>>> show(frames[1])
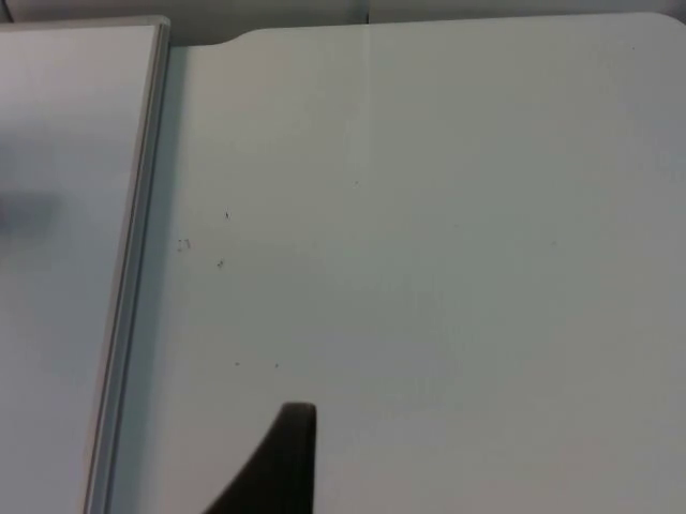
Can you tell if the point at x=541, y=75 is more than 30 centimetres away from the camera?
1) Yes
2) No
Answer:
1
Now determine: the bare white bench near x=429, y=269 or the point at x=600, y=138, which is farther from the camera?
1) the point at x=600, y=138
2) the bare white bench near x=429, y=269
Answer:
1
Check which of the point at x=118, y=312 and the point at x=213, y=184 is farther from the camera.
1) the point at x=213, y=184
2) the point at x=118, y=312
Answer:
1
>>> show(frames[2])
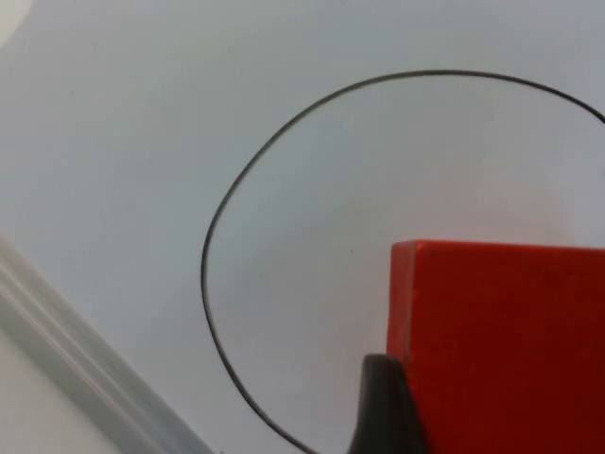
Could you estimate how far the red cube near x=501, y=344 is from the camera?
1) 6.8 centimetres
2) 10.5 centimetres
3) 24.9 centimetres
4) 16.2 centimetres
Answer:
2
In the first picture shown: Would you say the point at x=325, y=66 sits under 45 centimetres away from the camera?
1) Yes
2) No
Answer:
2
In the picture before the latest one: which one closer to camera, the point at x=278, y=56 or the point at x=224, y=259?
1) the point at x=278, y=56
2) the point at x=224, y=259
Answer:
2
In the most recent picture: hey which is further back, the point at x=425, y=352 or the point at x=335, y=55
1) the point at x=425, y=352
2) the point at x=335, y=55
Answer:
2
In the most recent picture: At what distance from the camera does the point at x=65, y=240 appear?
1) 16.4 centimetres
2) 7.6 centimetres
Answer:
1
